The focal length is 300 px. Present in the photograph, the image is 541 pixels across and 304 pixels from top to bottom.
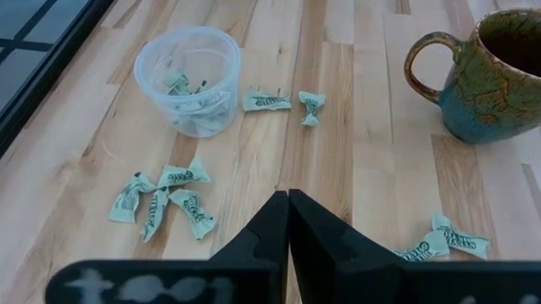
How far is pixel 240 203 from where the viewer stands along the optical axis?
304 millimetres

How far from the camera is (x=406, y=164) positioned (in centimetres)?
32.5

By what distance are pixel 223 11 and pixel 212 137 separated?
244 mm

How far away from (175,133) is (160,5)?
0.887ft

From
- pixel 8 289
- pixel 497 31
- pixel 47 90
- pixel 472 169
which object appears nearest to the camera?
pixel 8 289

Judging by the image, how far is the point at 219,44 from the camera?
0.323 metres

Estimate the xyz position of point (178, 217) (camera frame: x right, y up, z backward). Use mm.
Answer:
(-92, -65, -296)

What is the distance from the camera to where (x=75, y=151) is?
338mm

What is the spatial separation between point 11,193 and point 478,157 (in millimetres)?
506

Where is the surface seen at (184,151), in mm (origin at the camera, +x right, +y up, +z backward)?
(-97, 0, -336)

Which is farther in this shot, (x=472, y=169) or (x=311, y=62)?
(x=311, y=62)

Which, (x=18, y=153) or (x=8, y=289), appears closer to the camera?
(x=8, y=289)

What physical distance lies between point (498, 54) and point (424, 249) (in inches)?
8.50

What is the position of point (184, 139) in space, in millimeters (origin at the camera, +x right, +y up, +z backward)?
(-100, 14, -345)

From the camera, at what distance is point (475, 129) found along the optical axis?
306 mm

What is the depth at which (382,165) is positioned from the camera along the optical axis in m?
0.326

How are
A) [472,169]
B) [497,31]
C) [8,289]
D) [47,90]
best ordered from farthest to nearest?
1. [47,90]
2. [472,169]
3. [497,31]
4. [8,289]

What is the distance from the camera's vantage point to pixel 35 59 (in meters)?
1.662

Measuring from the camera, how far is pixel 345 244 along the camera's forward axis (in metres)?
0.066

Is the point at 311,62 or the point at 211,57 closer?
the point at 211,57

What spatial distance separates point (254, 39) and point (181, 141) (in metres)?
0.195

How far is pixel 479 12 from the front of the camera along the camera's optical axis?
46.3 cm

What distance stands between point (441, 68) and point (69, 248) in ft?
1.582
